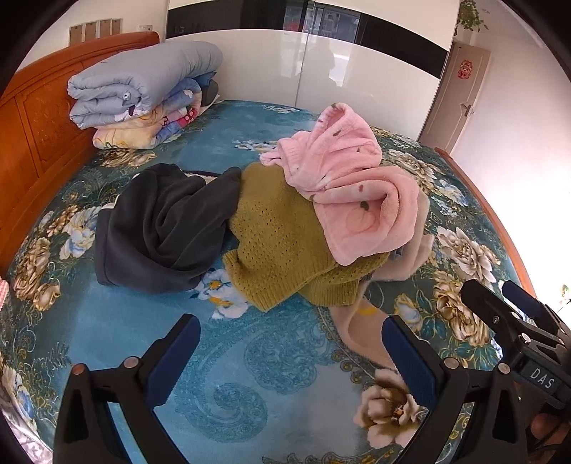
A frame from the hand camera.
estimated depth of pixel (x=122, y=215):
37.3 centimeters.
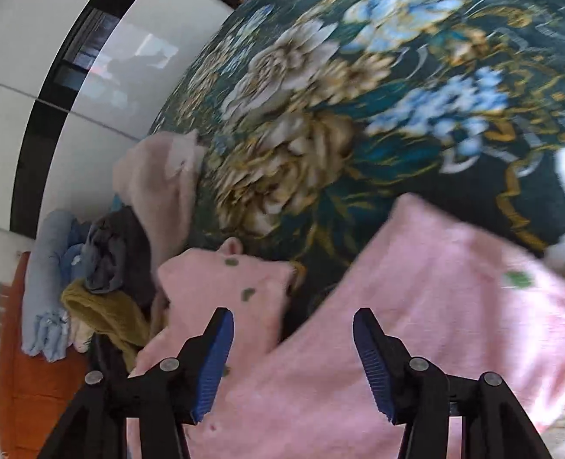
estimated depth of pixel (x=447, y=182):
16.4 centimeters.
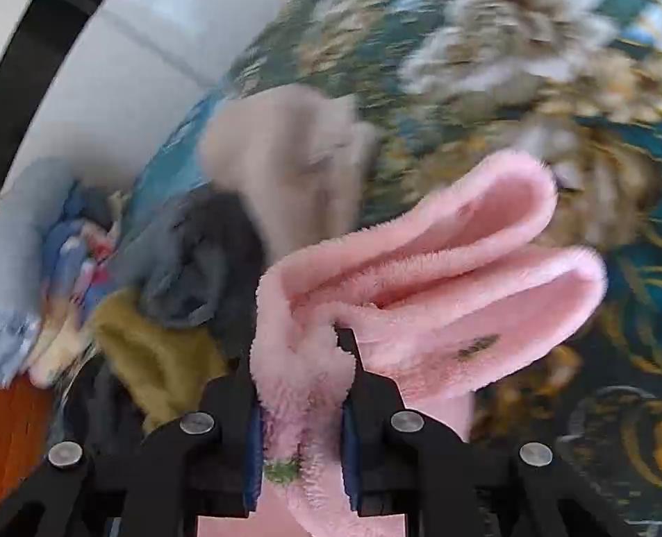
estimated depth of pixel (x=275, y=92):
51.8 centimeters.
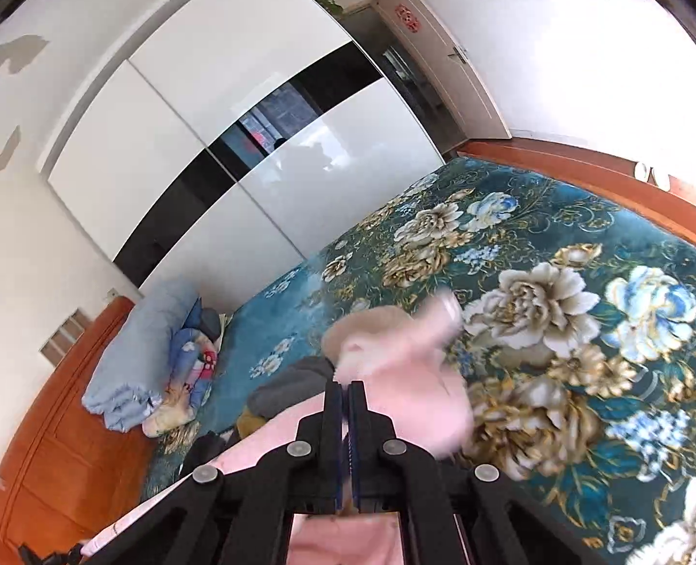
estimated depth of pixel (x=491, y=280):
62.6 centimeters.
